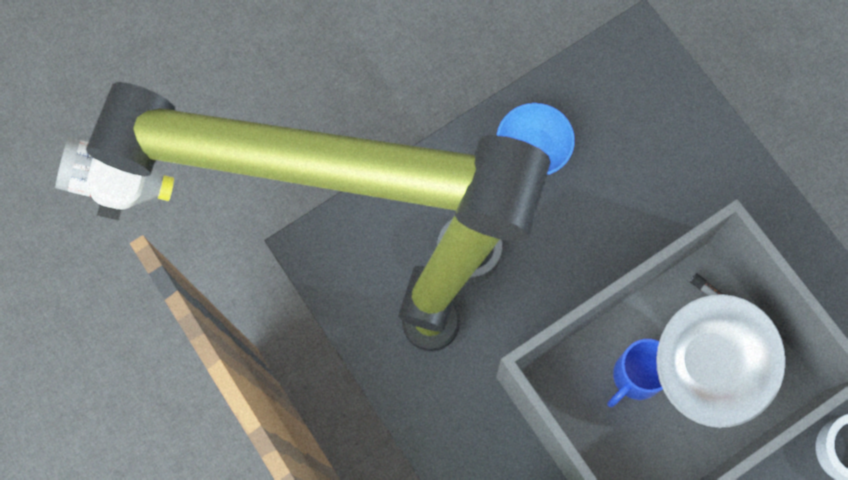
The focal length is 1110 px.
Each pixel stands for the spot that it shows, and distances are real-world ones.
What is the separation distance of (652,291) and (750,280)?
14.4 cm

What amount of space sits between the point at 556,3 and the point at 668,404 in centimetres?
115.6

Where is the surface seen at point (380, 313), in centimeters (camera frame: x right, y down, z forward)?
(-6.6, 11.2, 168.4)

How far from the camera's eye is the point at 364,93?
8.018ft

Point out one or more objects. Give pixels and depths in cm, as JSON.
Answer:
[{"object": "mug", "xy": [637, 372], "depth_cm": 164.3}, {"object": "battery", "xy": [705, 286], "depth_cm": 166.1}]

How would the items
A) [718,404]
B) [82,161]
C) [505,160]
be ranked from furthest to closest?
1. [718,404]
2. [82,161]
3. [505,160]

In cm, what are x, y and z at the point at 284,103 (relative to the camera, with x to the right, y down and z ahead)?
(-30.8, -30.1, 244.2)

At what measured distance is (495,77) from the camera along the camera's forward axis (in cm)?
244.6

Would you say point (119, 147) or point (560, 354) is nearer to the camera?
point (119, 147)

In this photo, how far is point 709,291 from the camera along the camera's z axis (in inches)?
65.35

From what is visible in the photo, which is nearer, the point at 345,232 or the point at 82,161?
the point at 82,161

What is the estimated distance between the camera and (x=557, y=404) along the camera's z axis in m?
1.638

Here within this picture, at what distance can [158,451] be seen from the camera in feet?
7.380

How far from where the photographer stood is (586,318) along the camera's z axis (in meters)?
1.572

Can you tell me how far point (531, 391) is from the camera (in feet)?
4.847

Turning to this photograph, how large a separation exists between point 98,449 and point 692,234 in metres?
1.336

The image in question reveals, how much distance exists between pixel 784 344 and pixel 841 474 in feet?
0.668

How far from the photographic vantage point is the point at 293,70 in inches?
96.95
